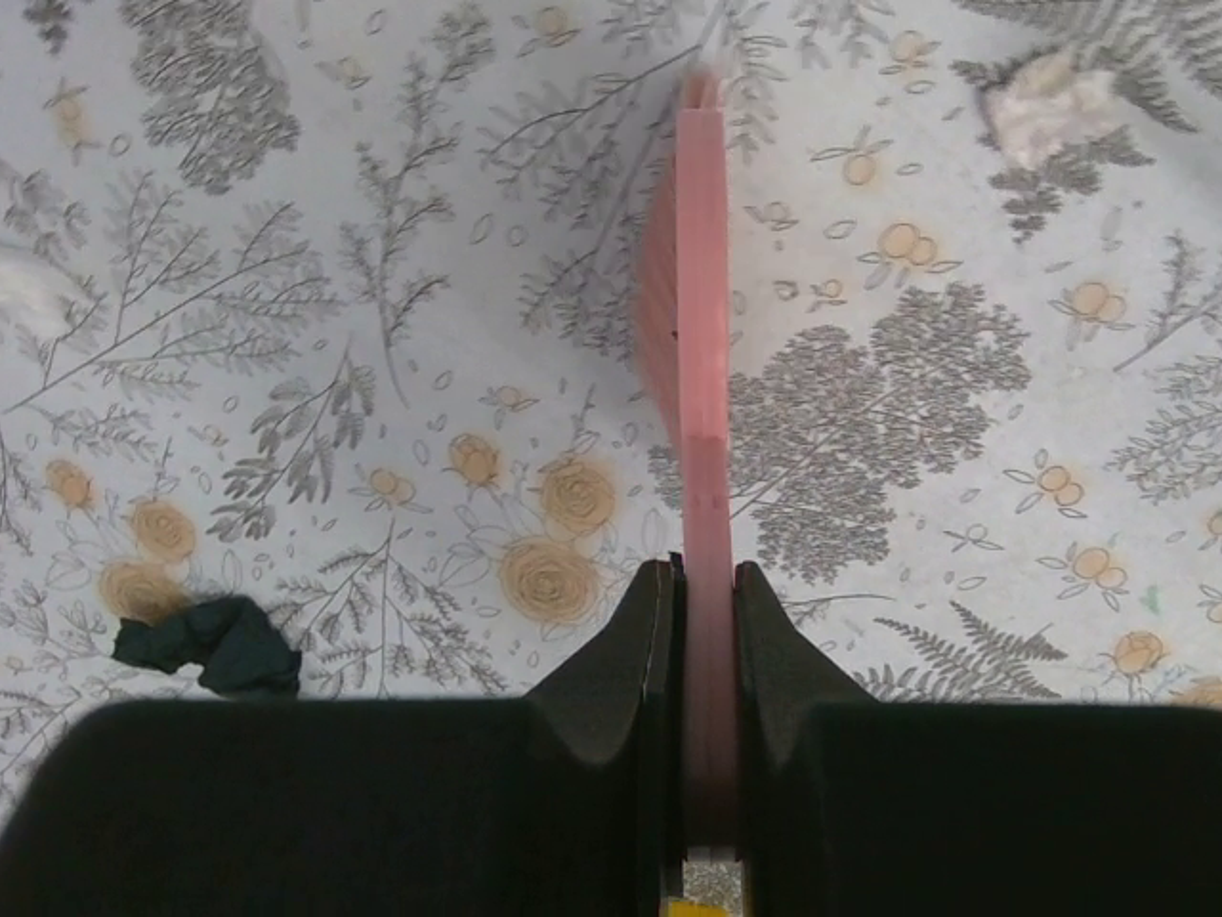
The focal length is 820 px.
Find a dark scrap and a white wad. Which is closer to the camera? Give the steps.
Dark scrap: at (210, 646), depth ≈ 34.2 cm
White wad: at (1049, 106), depth ≈ 22.5 cm
Compare the depths: 22.5 < 34.2
Closer to the camera: white wad
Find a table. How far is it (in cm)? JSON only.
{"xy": [386, 230], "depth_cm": 26.3}
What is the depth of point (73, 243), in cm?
27.8
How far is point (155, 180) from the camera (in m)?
0.265
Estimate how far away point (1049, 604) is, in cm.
29.5
